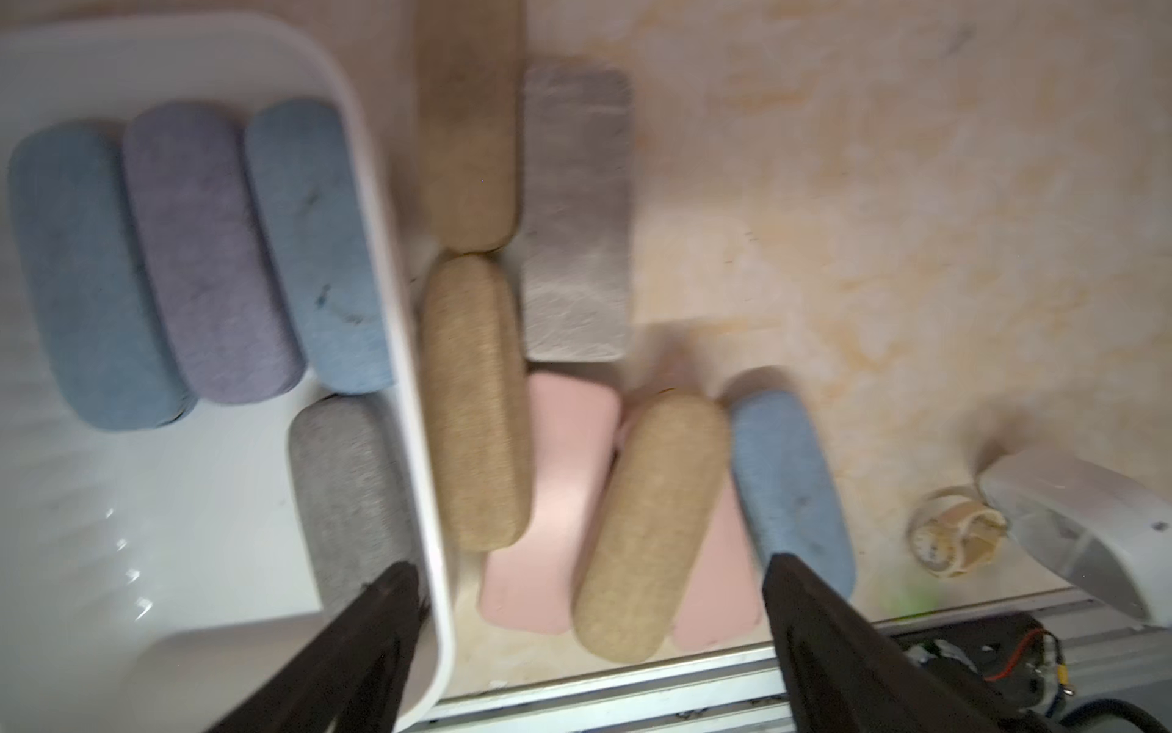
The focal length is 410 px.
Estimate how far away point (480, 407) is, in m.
0.232
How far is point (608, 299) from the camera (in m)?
0.255
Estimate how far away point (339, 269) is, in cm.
23.8
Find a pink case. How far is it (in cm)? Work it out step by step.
Location: (527, 586)
Opposite edges: (521, 629), (579, 379)
Apparent size = √((579 - 521)² + (629 - 379)²) = 257 px
Physical size ≈ 16.2 cm
Depth = focal length · physical size / apparent size = 410 · 16.2 / 257 = 25.8 cm
